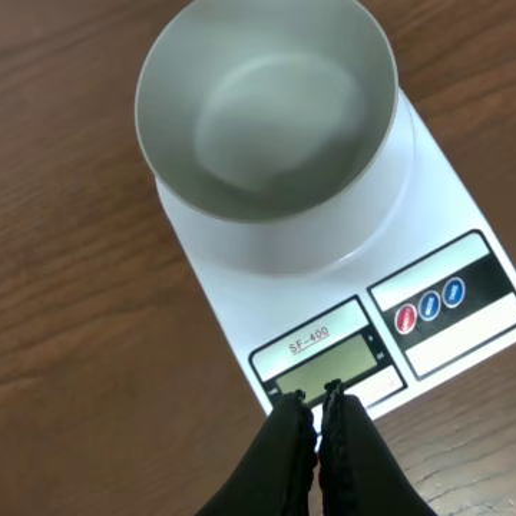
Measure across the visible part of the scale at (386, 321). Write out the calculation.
True size ≈ 15.2 cm
Edges: (220, 323), (471, 197)
Apparent size = √((471 − 220)² + (323 − 197)²) = 281 px
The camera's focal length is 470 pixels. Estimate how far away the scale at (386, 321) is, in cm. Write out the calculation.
Depth = focal length × true size / apparent size = 470 × 15.2 / 281 = 25.4 cm
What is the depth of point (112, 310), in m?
0.29
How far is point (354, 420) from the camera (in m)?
0.08
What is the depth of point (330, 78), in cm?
24.5
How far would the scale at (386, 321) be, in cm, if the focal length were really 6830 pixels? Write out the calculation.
Depth = focal length × true size / apparent size = 6830 × 15.2 / 281 = 369.5 cm
